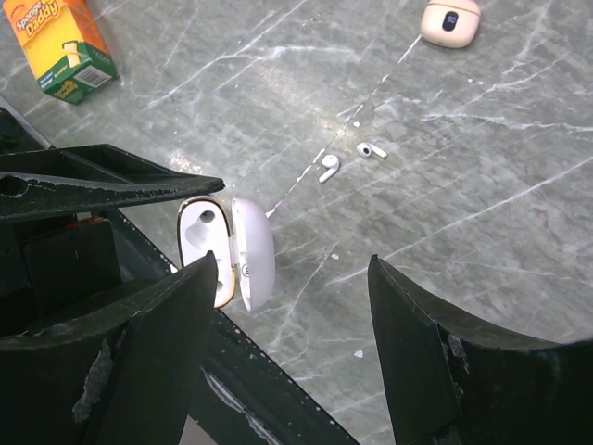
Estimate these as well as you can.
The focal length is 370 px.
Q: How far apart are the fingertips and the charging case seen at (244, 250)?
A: Approximately 2.5cm.
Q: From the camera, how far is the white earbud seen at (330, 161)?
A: Approximately 38.3cm.
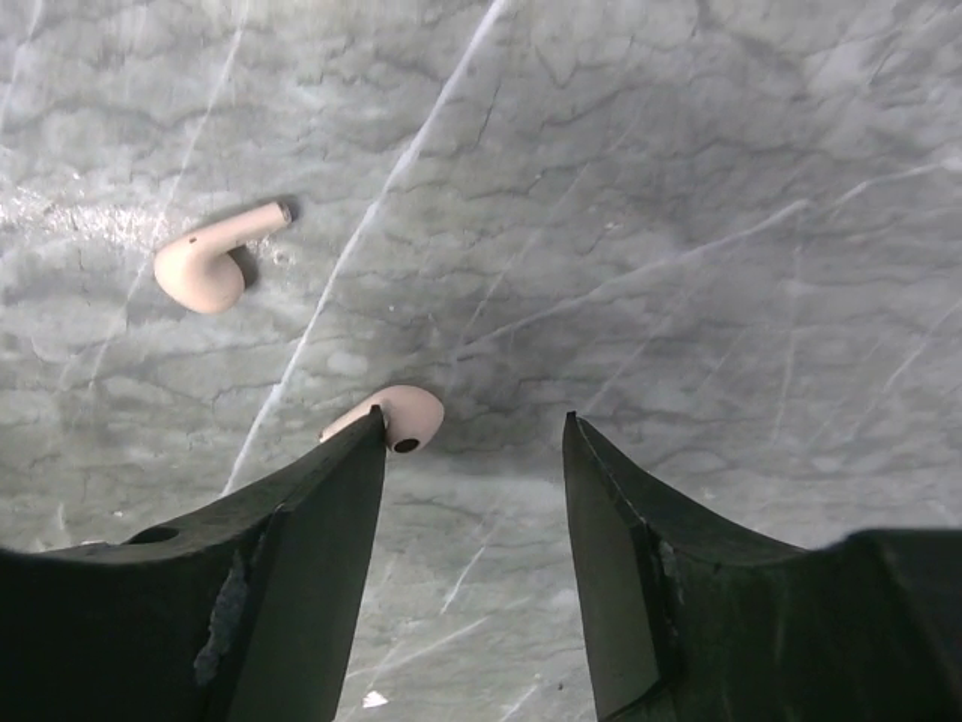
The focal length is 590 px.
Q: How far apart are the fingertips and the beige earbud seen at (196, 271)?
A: Approximately 7.2cm.
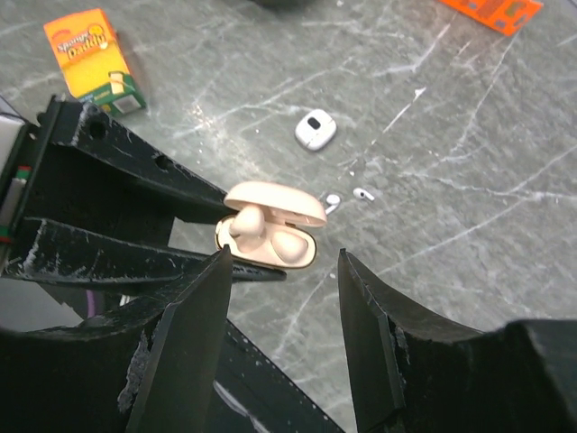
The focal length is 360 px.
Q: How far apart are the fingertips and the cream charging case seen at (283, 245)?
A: Approximately 3.1cm.
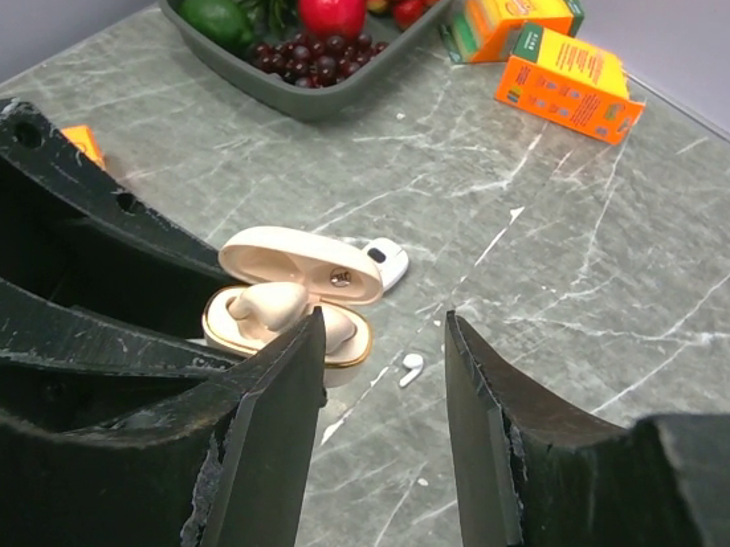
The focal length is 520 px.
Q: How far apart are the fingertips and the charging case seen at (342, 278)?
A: Approximately 3.1cm.
